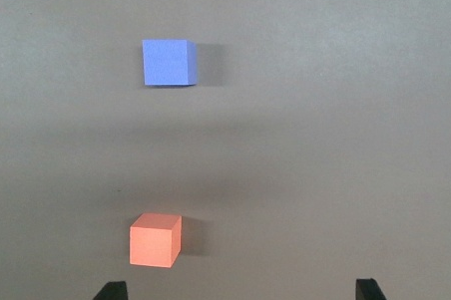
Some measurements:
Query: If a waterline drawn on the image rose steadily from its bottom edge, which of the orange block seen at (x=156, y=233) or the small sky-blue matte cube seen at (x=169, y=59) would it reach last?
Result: the small sky-blue matte cube
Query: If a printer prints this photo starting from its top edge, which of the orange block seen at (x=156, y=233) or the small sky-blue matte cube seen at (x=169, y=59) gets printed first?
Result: the small sky-blue matte cube
